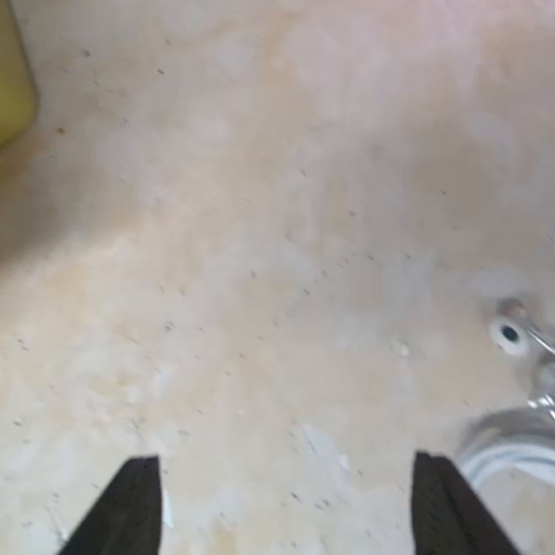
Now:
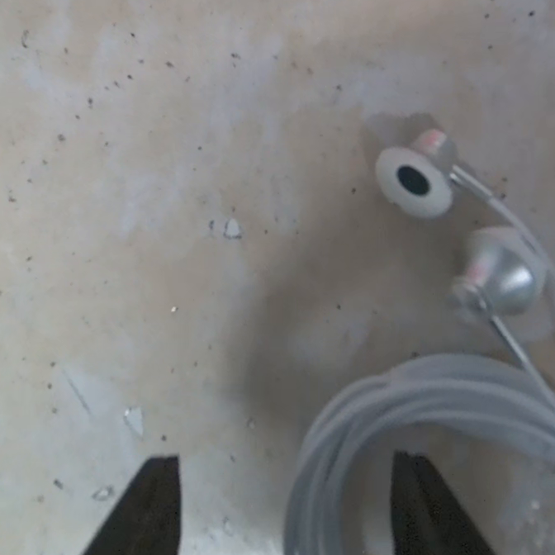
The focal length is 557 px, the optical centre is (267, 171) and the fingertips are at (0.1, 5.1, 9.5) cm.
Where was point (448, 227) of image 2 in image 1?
[528, 361]
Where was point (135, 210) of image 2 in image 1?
[347, 336]
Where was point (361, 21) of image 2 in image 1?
[478, 245]
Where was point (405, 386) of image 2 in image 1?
[504, 449]
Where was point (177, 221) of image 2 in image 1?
[371, 345]
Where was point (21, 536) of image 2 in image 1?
[269, 527]
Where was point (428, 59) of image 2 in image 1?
[515, 268]
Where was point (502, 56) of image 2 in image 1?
out of view
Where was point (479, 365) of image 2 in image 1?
[547, 442]
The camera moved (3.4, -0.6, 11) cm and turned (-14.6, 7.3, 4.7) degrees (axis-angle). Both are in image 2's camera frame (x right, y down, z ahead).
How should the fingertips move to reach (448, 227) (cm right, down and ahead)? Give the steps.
Same point in image 1: (528, 361)
Lens distortion: small, but non-square pixels can throw off triangulation
Depth by eye: about 10.9 cm
Right of the camera = (x - centre x) * depth / focal length = (448 - 267) * 10.9 / 557 = 3.5 cm
Down from the camera = (y - centre y) * depth / focal length = (227 - 171) * 10.9 / 557 = 1.1 cm
From the fingertips = (right, down, depth) - fingertips = (3.5, 1.1, 10.9) - (0.1, 5.1, 9.5) = (3.4, -4.0, 1.4) cm
Between the fingers? no
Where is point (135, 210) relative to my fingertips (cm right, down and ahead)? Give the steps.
Same point in image 1: (347, 336)
Lens distortion: small
Corrected for the turn = (347, 336) rotated by (14.6, -7.3, -4.7) degrees = (280, 185)
Shift in x = 280 - 135 = 145 px
Pixels from centre = 280 - 267 = 13 px
Depth = (focal length * move right - pixels from centre * move ahead) / shift = (557 * 3.4 - 13 * 11) / 145 = (1893.8 - 143) / 145 = 1750.8 / 145 = 12.1 cm
Right of the camera = (x - centre x) * depth / focal length = (135 - 267) * 12.1 / 557 = -2.9 cm
Down from the camera = (y - centre y) * depth / focal length = (210 - 171) * 12.1 / 557 = 0.8 cm
From the fingertips = (right, down, depth) - fingertips = (-2.9, 0.8, 12.1) - (0.1, 5.1, 9.5) = (-3.0, -4.3, 2.6) cm
Between the fingers? no
